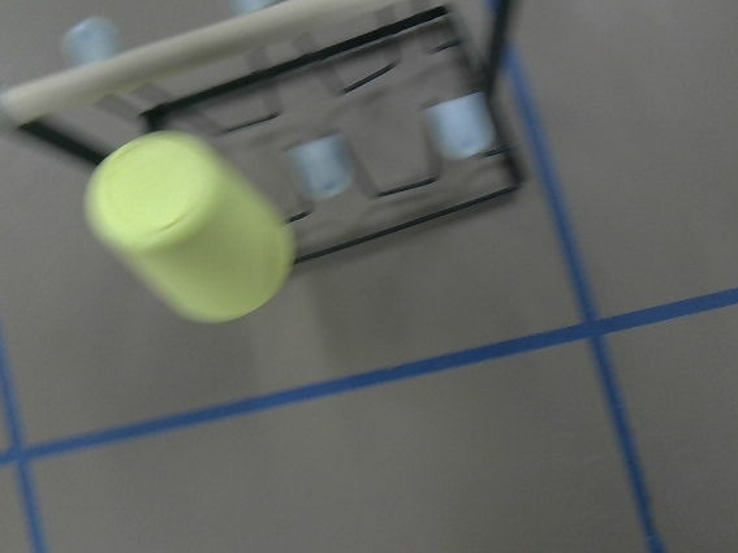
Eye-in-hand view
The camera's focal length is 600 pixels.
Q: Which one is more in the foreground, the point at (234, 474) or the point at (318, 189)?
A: point at (318, 189)
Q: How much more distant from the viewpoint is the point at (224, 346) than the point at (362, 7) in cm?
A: 17.6
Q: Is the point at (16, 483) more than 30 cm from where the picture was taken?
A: yes
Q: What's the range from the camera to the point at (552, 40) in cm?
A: 41.3
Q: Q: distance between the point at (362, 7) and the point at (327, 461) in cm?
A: 28.3
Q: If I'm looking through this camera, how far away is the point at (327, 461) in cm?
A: 40.3
